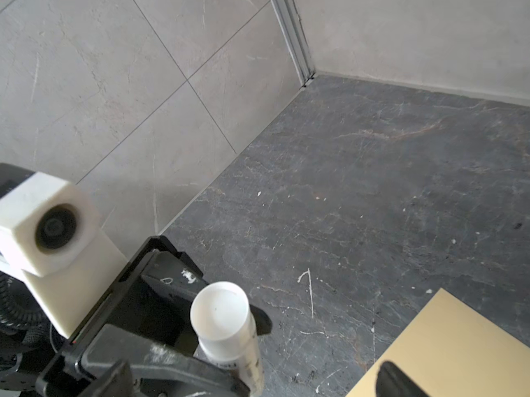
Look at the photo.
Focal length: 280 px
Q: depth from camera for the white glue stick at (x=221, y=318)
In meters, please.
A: ~0.111 meters
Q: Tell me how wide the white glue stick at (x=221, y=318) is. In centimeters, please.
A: ~2.3 centimeters
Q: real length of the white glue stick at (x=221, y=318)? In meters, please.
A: ~0.045 meters
